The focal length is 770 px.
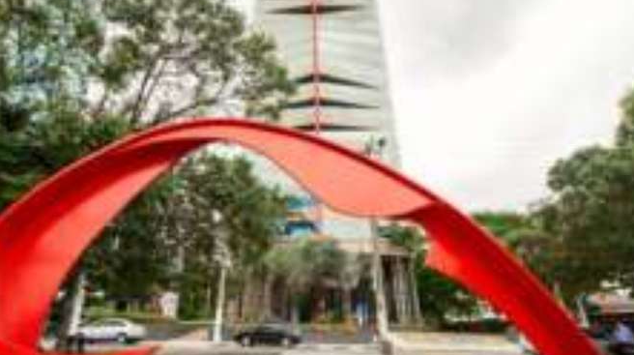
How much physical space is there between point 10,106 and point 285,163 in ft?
24.9

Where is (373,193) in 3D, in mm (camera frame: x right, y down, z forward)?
(805, 234, 10964)

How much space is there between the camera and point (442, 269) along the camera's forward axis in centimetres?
1218

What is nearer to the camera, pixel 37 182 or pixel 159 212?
pixel 37 182

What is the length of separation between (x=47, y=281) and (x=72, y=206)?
4.31ft

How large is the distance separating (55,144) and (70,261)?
459cm

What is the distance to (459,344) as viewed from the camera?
38.1m

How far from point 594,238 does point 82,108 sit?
1283cm

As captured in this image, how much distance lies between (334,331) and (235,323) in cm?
778

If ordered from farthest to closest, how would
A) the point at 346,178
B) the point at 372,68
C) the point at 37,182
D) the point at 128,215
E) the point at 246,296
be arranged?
the point at 372,68 → the point at 246,296 → the point at 128,215 → the point at 37,182 → the point at 346,178

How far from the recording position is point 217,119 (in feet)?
41.4

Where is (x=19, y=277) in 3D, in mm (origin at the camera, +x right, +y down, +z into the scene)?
(-4563, 1528, 11650)

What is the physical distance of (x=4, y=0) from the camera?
13.4 m

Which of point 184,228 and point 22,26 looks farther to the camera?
point 184,228

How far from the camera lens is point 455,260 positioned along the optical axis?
1209cm

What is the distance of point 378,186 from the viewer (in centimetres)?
1115

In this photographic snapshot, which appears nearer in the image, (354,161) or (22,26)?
(354,161)

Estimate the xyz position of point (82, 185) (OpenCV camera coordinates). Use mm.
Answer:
(-3844, 127, 12487)

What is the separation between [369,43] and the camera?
79548mm

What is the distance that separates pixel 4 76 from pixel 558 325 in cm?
1079

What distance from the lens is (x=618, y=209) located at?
18824mm

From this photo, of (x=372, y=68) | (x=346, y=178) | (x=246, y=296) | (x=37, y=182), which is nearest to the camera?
(x=346, y=178)

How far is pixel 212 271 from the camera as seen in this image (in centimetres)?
2201
